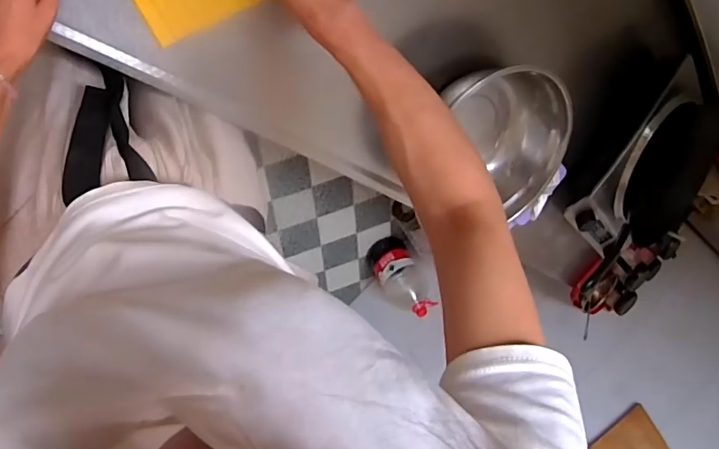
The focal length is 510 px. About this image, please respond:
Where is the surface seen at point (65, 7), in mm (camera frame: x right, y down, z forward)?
(-281, -212, 402)

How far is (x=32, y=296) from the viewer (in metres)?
0.308

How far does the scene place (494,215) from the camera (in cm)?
36.7

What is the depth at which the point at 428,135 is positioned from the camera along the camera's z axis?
1.256 feet

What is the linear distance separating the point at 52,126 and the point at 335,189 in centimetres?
132.0

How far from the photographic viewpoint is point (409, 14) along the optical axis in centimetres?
60.4

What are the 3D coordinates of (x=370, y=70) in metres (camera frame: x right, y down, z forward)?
(0.011, -0.119, 0.388)

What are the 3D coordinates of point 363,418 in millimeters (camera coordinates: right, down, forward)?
(6, 90, 226)

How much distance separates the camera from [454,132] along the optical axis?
386 mm

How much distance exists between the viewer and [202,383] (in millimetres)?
223

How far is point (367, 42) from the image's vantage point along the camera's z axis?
39.2 cm

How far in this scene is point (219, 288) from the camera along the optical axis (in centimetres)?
26.9

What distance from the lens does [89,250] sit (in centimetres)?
31.6

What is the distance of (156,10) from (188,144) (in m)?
0.140

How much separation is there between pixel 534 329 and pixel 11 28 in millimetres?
462
